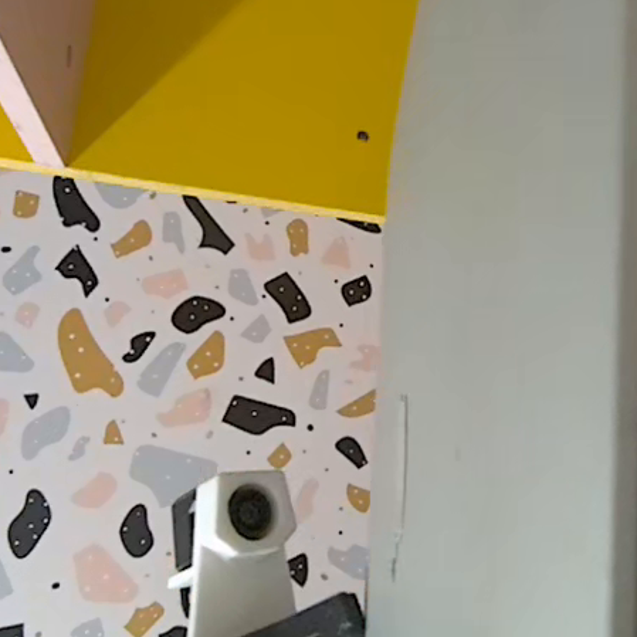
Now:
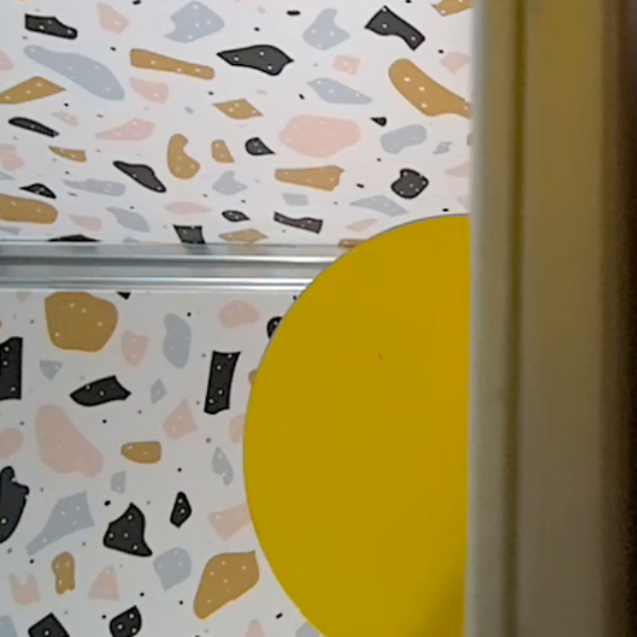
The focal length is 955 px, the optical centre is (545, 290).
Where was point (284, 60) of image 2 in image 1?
out of view
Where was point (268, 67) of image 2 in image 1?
out of view
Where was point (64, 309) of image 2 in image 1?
out of view
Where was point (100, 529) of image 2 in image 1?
out of view
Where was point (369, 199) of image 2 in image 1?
out of view
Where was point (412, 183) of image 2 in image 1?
out of view
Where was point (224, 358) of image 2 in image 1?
out of view
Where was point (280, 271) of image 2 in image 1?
out of view
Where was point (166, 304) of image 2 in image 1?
out of view
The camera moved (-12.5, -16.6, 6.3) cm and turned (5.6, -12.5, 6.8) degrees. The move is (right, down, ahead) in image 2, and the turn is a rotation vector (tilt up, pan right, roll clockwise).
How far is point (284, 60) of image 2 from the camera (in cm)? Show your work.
Match in image 1: out of view, so can't triangulate
Depth ~ 58.4 cm
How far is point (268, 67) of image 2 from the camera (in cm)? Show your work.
Match in image 1: out of view, so can't triangulate
Depth ~ 58.8 cm
